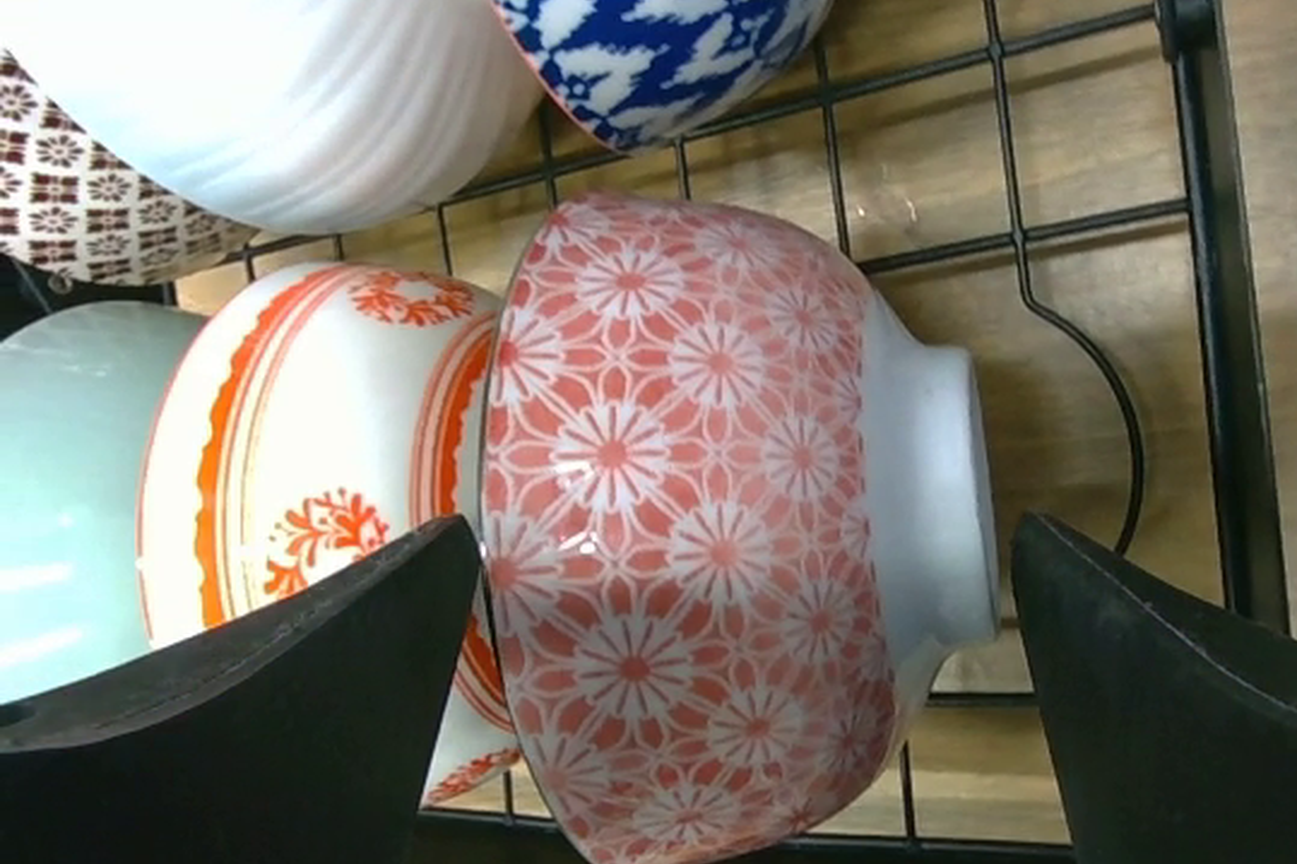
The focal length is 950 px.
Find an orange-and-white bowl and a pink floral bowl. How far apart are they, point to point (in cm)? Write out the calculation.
Orange-and-white bowl: pixel (318, 429), depth ≈ 14.9 cm
Pink floral bowl: pixel (739, 521), depth ≈ 11.5 cm
Offset across the image ≈ 6.9 cm
Depth offset = 14.9 - 11.5 = 3.4 cm
Straight-line distance = √(offset across the image² + depth offset²) = √(6.9² + 3.4²) = 7.7 cm
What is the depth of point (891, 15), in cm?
21.3
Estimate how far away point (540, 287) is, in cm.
12.7
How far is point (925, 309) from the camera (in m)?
0.215
